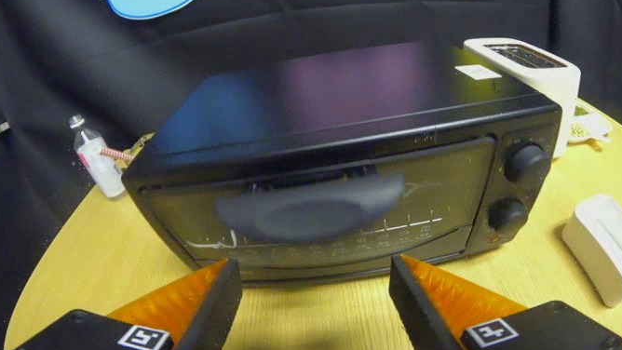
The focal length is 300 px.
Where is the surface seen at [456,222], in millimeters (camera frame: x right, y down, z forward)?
(104, 41, 200)

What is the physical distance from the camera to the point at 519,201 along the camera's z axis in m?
0.186

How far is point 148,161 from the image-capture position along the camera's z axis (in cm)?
18.0

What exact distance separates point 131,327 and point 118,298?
0.302 meters

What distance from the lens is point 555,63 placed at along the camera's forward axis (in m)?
0.297

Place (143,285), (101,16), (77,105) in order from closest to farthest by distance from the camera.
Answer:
(143,285) < (101,16) < (77,105)

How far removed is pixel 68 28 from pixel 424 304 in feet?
3.100

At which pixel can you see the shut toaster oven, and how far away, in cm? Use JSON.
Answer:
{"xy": [347, 167], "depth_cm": 16.2}

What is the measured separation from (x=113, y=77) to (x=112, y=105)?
0.090 meters

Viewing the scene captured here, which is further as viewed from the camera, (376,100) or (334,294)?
(334,294)

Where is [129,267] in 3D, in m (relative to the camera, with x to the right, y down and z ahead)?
(-0.234, 0.147, 0.333)

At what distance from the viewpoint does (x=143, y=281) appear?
0.311 m

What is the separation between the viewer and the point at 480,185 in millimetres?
176

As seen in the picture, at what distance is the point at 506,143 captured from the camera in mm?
155

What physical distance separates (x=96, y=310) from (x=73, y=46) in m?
0.744

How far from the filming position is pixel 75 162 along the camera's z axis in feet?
2.366

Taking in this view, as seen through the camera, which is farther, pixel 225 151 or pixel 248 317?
pixel 248 317

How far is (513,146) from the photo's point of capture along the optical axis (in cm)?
15.6
